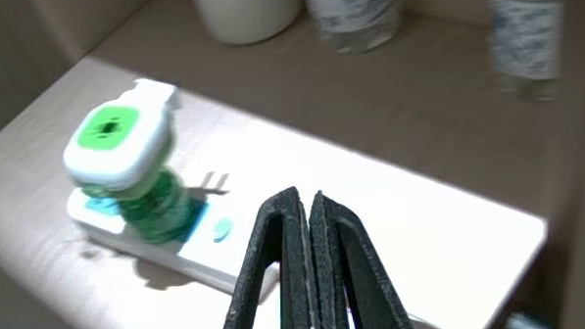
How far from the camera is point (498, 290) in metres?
0.356

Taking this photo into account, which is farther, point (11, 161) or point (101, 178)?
point (11, 161)

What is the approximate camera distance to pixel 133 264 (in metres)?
0.427

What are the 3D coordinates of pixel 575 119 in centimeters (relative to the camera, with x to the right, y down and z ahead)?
(12.4, -1.9, 28.9)

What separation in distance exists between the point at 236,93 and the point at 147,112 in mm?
183

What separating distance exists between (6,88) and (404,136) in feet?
3.763

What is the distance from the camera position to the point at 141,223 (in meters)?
0.381

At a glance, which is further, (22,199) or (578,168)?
(22,199)

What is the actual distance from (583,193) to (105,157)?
244 mm

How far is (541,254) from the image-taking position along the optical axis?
0.372 m

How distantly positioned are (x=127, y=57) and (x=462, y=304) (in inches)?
15.56

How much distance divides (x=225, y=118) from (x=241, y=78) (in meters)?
0.048

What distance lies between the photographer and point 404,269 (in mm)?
379

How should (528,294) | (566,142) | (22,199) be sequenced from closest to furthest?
1. (566,142)
2. (528,294)
3. (22,199)

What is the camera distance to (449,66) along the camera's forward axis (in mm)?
497

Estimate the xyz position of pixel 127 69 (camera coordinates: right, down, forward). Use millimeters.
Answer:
(-154, -88, 589)

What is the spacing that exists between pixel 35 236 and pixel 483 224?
32.4 cm

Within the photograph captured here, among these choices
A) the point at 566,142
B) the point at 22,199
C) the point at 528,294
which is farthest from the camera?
the point at 22,199

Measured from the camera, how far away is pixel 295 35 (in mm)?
567

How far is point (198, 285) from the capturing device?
403 millimetres

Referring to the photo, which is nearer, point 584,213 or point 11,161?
point 584,213

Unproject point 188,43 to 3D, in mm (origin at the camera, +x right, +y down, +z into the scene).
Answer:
(-98, -111, 595)

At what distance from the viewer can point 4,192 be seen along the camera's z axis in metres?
0.513
